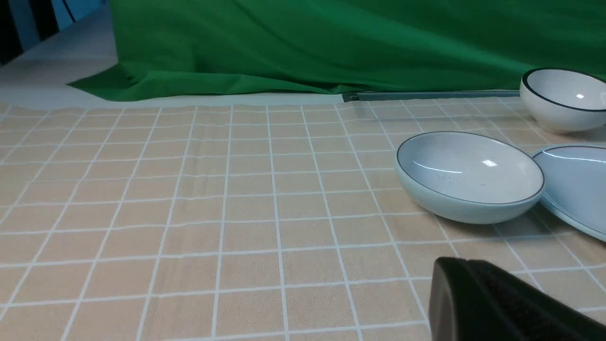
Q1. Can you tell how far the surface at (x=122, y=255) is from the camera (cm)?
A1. 33.8 centimetres

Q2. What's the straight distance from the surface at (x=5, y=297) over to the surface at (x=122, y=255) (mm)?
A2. 80 millimetres

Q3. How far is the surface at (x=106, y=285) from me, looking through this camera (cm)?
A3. 31.2 centimetres

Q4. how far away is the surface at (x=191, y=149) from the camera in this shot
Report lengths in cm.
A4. 48.4 centimetres

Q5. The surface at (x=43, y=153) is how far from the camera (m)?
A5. 0.468 metres

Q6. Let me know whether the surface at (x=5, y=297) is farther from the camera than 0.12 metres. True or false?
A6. True

